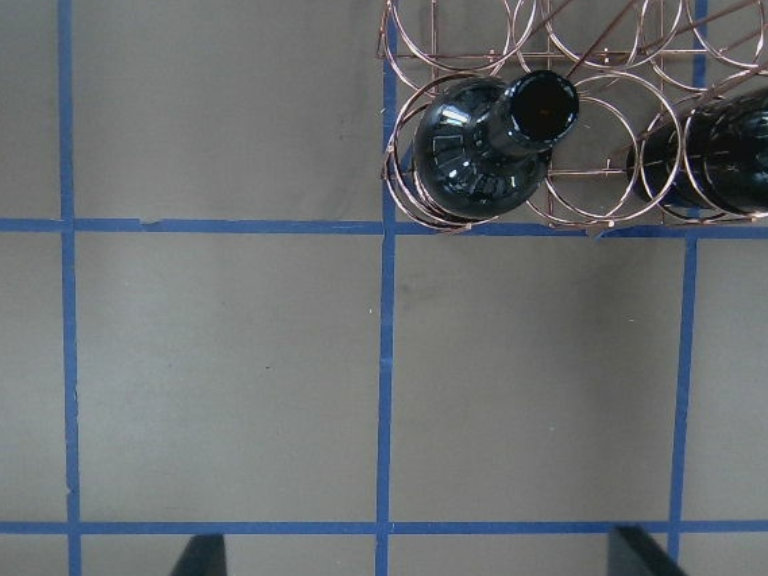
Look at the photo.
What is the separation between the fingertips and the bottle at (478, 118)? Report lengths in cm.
Estimated at 20.3cm.
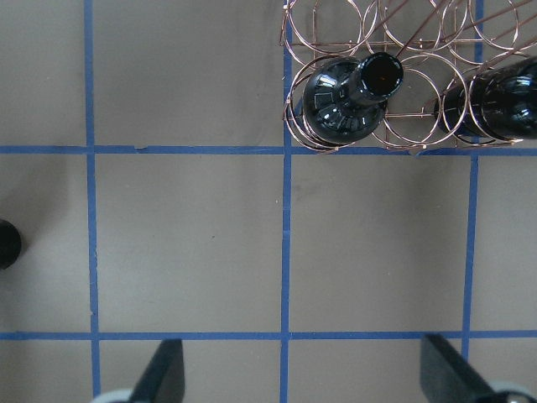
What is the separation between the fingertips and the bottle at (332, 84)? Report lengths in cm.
Estimated at 21.3cm.
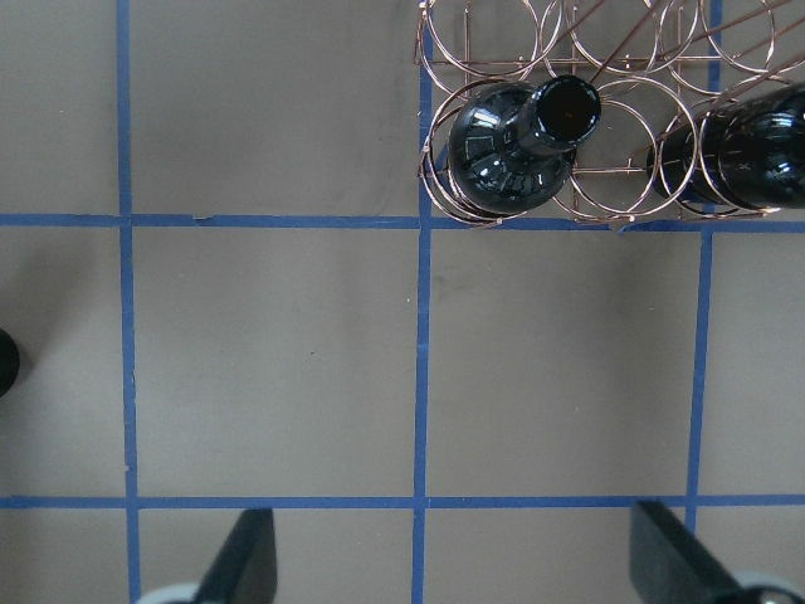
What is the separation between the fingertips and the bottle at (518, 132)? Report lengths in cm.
Estimated at 17.4cm.
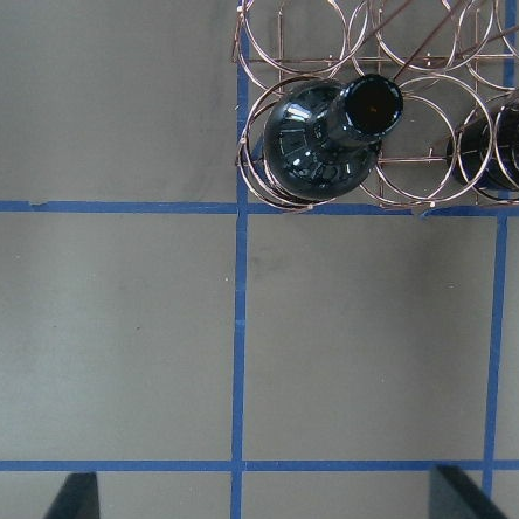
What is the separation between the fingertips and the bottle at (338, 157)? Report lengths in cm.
Estimated at 19.9cm.
